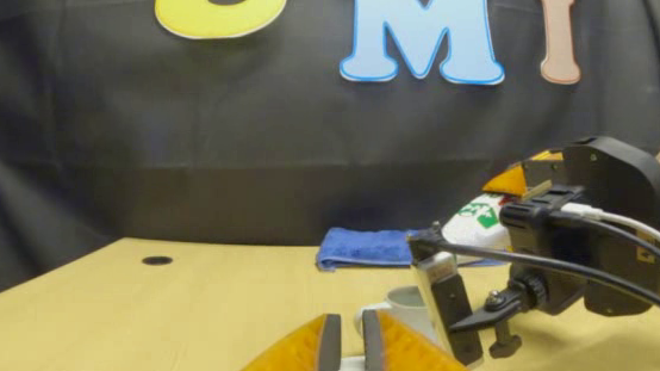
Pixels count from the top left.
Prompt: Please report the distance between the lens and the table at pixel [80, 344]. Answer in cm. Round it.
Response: I'd say 34cm.

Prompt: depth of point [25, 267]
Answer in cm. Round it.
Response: 70cm, roughly.

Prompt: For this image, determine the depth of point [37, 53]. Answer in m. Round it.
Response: That's 0.67m.

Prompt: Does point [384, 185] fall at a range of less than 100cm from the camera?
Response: yes

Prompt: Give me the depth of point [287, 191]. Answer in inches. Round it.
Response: Looks like 32in.

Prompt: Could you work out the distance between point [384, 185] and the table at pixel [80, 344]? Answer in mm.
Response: Looks like 671mm.

